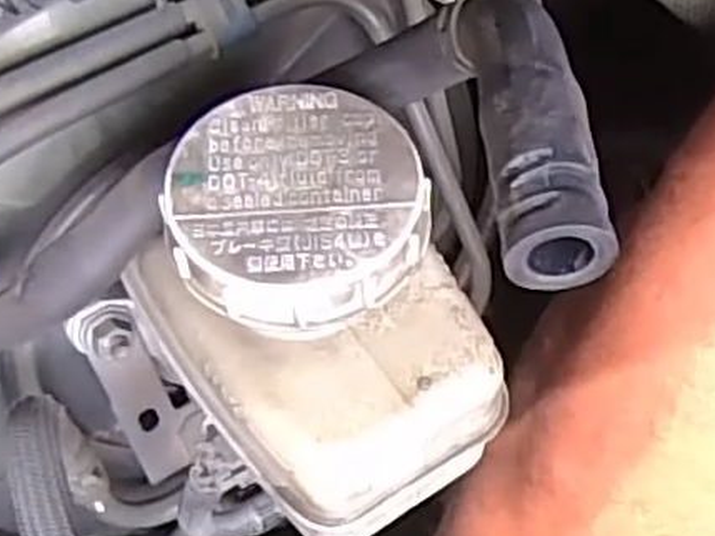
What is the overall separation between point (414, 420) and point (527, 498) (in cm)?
7.0

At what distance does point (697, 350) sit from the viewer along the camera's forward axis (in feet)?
0.70

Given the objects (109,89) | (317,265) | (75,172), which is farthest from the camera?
(75,172)

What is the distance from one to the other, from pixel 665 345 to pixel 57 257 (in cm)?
14.3

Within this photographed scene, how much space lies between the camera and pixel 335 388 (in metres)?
0.22

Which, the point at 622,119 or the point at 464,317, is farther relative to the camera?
the point at 622,119

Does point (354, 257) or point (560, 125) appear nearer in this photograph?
point (560, 125)

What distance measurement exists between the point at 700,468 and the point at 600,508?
0.101 feet

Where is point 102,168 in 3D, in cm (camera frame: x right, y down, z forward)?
(-7.6, -3.0, 29.7)

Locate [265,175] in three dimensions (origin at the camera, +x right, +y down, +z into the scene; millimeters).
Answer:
(-19, -19, 208)

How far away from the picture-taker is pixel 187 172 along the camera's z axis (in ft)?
0.69

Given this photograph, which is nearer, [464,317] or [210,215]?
[210,215]

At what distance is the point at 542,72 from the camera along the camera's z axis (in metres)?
0.16

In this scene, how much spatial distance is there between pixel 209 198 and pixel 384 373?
0.178 ft

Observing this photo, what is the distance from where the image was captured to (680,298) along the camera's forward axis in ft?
0.70

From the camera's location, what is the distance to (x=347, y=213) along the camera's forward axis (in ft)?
0.66

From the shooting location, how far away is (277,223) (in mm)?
201

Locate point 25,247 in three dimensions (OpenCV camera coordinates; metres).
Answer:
(-0.099, -0.006, 0.295)

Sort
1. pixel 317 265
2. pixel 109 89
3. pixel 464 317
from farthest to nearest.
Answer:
pixel 109 89 → pixel 464 317 → pixel 317 265

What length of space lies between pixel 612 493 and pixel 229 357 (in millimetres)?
100

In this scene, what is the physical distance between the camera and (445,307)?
0.751 ft

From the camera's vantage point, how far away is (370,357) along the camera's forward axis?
0.727 feet

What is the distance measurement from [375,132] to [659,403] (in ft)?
0.29
